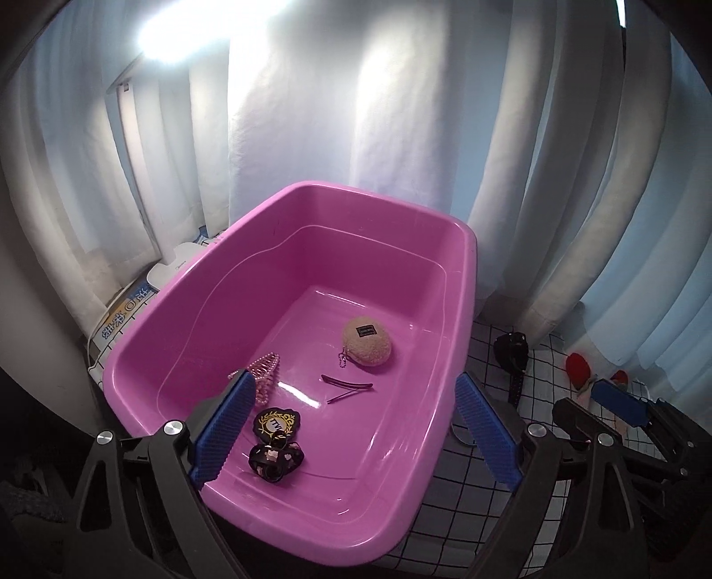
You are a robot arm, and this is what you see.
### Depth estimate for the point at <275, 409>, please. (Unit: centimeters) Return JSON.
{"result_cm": 32}

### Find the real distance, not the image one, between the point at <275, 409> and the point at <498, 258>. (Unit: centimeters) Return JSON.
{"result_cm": 36}

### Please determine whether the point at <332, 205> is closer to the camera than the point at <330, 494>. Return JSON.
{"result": false}

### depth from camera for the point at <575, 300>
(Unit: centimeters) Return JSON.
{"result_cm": 32}

